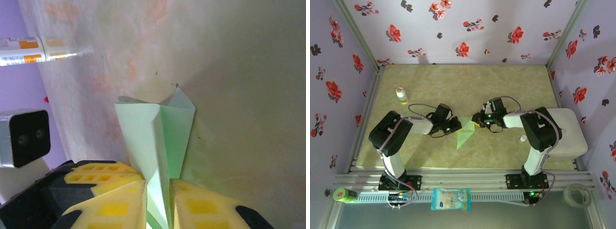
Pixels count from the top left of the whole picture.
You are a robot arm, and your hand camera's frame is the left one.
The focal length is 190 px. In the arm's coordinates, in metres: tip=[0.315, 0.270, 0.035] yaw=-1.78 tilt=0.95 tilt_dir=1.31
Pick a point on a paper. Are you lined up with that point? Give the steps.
Paper: pixel (155, 139)
Going straight down, the gripper lands at: (189, 170)
Gap right in the image ~ -0.022 m
Gap up in the image ~ 0.013 m
Image right, in the arm's axes = (cos(yaw), sin(yaw)) = (cos(-1.78), sin(-1.78)) = (-0.208, -0.978)
Image up, in the arm's axes = (-sin(yaw), cos(yaw)) = (0.978, -0.208)
Move = gap right * image right + gap up * image up = -0.022 * (-0.208, -0.978) + 0.013 * (0.978, -0.208) = (0.017, 0.019) m
Goal = tip + move = (0.315, 0.270) + (0.017, 0.019) = (0.332, 0.289) m
Distance to move = sqrt(0.017**2 + 0.019**2) = 0.025 m
Lined up (within 0.02 m)? 0.025 >= 0.02, so no
